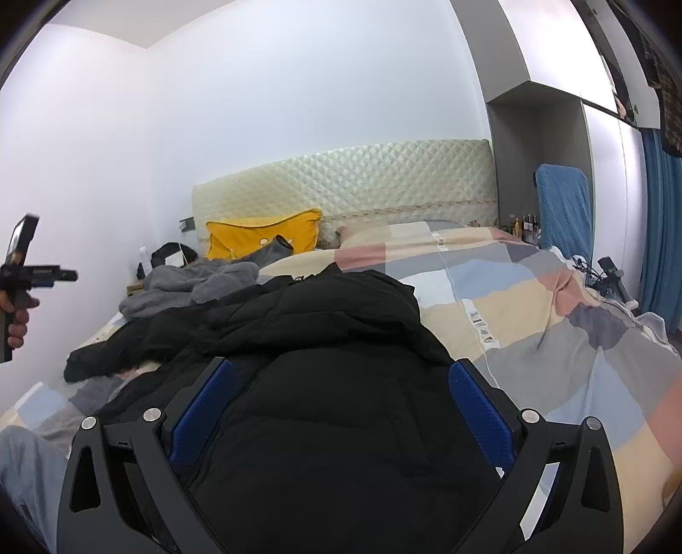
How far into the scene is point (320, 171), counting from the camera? Approximately 119.4 centimeters.
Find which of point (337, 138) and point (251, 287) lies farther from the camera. Point (337, 138).
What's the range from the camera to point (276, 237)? Approximately 107.3 centimeters.
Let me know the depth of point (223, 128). Approximately 121.4 centimeters.
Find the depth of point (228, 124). Approximately 120.4 centimeters.
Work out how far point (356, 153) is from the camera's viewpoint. Approximately 114.8 centimeters.
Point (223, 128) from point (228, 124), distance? Approximately 3.7 centimeters.
